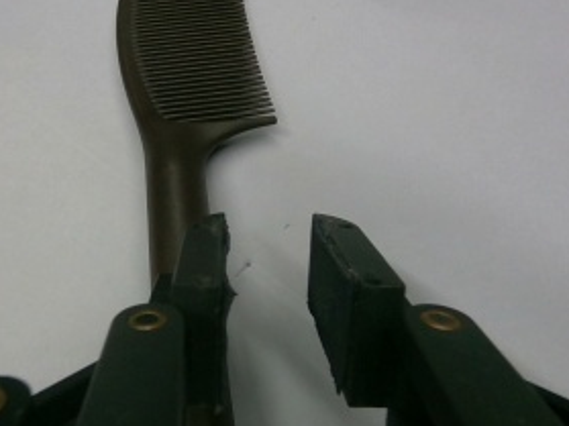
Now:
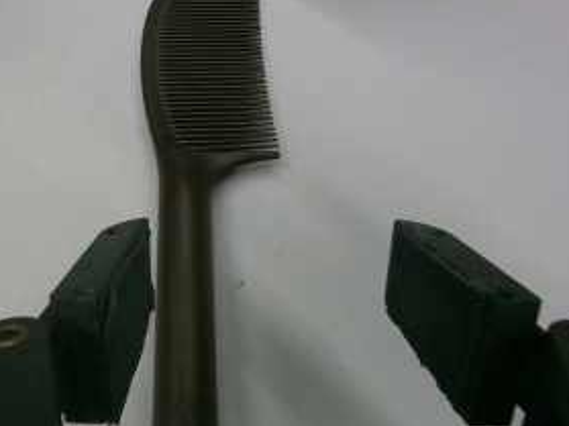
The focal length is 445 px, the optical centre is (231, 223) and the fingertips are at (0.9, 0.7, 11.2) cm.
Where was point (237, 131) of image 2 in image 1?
[227, 100]
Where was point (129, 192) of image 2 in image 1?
[115, 179]
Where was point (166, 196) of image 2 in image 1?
[153, 174]
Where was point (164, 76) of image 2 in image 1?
[142, 52]
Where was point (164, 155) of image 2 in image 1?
[147, 131]
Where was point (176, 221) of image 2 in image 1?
[166, 197]
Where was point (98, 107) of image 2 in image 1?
[75, 93]
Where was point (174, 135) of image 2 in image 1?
[158, 110]
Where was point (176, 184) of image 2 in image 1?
[163, 159]
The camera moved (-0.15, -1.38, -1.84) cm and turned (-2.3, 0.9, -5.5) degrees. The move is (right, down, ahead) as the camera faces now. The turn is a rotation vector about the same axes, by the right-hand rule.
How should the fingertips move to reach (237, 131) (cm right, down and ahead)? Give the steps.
In image 1: (227, 100)
Lens distortion: small
With the camera's turn undone = (227, 100) rotated by (2.3, -0.9, 5.5) degrees = (233, 80)
Disparity in y = 80 − 131 = -51 px
Pixels from centre = 80 − 223 = -143 px
Depth = (focal length × move down − pixels from centre × move ahead) / disparity = (445 × (-1.38) − (-143) × (-1.84)) / (-51) = (-614.1 − 263.12) / (-51) = -877.22 / (-51) = 17.2 cm
Right of the camera = (x − centre x) × depth / focal length = (237 − 231) × 17.2 / 445 = 0.2 cm
Down from the camera = (y − centre y) × depth / focal length = (131 − 223) × 17.2 / 445 = -3.6 cm
From the fingertips = (right, down, depth) − fingertips = (0.2, -3.6, 17.2) − (0.9, 0.7, 11.2) = (-0.7, -4.3, 6.0) cm
Between the fingers? no
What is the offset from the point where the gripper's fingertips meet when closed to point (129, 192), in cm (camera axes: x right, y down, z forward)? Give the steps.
In image 1: (115, 179)
Lens distortion: small
With the camera's turn undone = (115, 179) rotated by (2.3, -0.9, 5.5) degrees = (113, 149)
Disparity in y = 149 − 192 = -43 px
Pixels from centre = 149 − 223 = -74 px
Depth = (focal length × move down − pixels from centre × move ahead) / disparity = (445 × (-1.38) − (-74) × (-1.84)) / (-43) = (-614.1 − 136.16) / (-43) = -750.26 / (-43) = 17.4 cm
Right of the camera = (x − centre x) × depth / focal length = (129 − 231) × 17.4 / 445 = -4.0 cm
Down from the camera = (y − centre y) × depth / focal length = (192 − 223) × 17.4 / 445 = -1.2 cm
From the fingertips = (right, down, depth) − fingertips = (-4.0, -1.2, 17.4) − (0.9, 0.7, 11.2) = (-4.9, -1.9, 6.2) cm
Between the fingers? no
